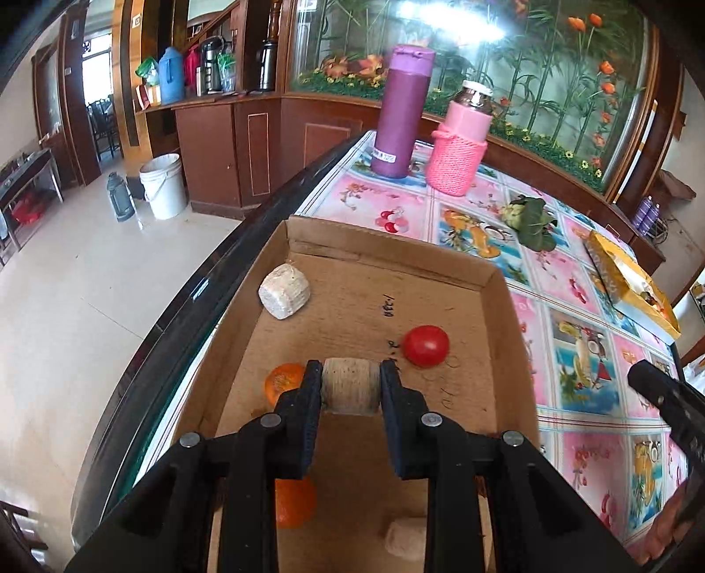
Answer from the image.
Judged by actual dimensions rather than image size, the smaller of the white bucket @ (164,185) and the red tomato @ (426,346) is the red tomato.
In the photo, the white bucket @ (164,185) appears, relative to the red tomato @ (426,346), more to the left.
the pink knit-covered jar is the destination; in depth from the camera, the open cardboard box @ (498,309) goes farther
For the white bucket @ (164,185) versus the open cardboard box @ (498,309) in the camera frame, the vertical direction is up.
Compared with the white bucket @ (164,185), the pink knit-covered jar sits to the right in the photo.
